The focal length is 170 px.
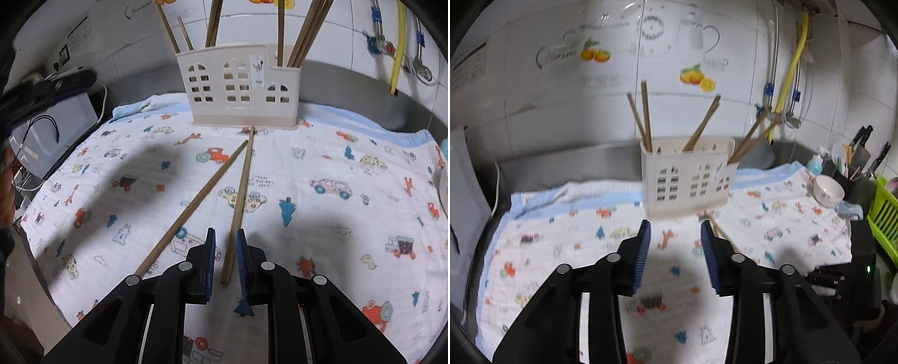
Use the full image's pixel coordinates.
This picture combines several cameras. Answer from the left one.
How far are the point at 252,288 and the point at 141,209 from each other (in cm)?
16.4

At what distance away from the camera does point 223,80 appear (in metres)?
0.22

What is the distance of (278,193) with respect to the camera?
0.583ft

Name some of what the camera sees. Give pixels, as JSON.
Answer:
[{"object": "white appliance", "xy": [53, 135]}]

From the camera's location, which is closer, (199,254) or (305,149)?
(199,254)

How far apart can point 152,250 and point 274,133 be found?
0.24m

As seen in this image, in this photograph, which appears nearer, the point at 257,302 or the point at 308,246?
the point at 257,302

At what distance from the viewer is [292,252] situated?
135 millimetres

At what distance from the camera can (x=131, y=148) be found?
284 millimetres

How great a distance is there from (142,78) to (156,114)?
0.14 metres

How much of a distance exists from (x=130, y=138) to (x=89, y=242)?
9.26 inches

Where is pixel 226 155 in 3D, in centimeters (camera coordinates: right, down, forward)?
(0.4, -4.8, 23.2)

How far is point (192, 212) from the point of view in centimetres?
17.6

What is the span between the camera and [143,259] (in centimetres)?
14.6

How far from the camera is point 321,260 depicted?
12.4cm

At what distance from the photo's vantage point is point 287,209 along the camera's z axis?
6.46 inches

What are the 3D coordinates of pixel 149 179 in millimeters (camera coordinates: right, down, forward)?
(-100, -15, 219)

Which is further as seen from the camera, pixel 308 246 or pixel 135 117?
pixel 135 117
